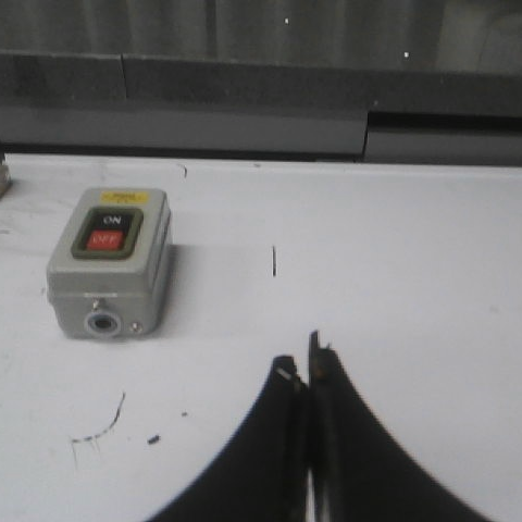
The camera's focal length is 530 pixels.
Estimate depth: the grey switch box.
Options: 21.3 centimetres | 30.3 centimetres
30.3 centimetres
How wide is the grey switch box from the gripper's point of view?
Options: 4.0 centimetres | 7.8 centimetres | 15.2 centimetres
7.8 centimetres
